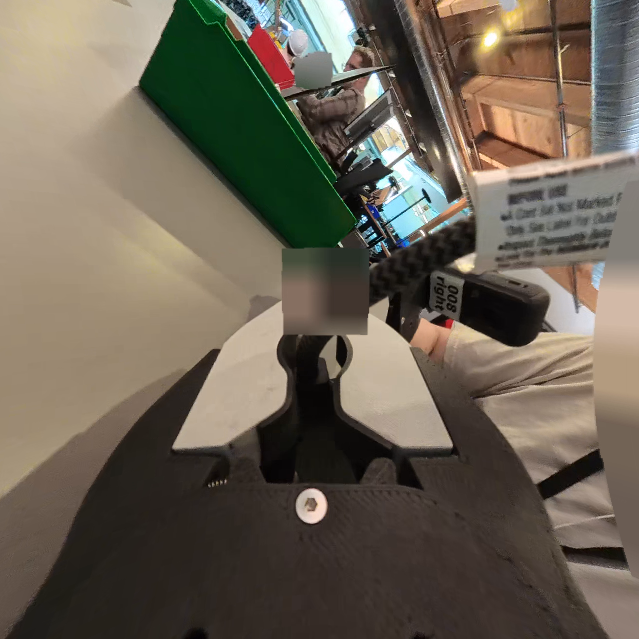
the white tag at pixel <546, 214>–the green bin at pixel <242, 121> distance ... 0.341m.
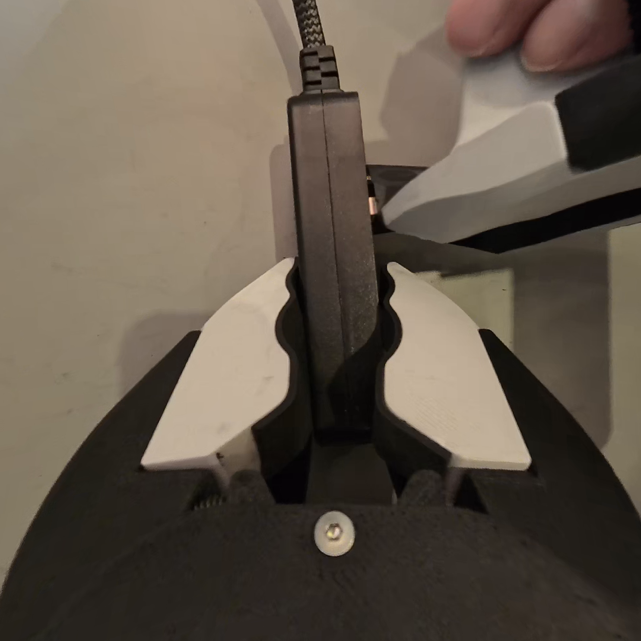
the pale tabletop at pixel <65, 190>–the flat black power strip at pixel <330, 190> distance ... 0.108m.
